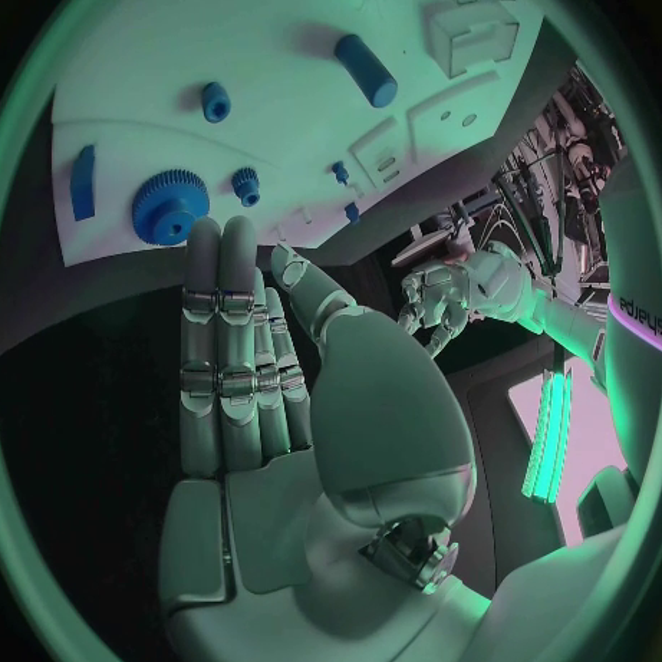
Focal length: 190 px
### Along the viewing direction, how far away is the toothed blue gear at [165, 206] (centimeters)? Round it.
Approx. 9 centimeters

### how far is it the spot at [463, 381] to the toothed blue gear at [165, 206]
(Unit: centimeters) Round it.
Approx. 326 centimeters

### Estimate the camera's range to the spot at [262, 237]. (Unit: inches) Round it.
Approx. 10 inches

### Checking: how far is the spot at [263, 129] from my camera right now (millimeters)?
Approx. 102 millimeters

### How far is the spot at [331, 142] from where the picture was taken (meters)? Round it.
Approx. 0.15 meters

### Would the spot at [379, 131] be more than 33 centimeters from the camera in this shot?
No

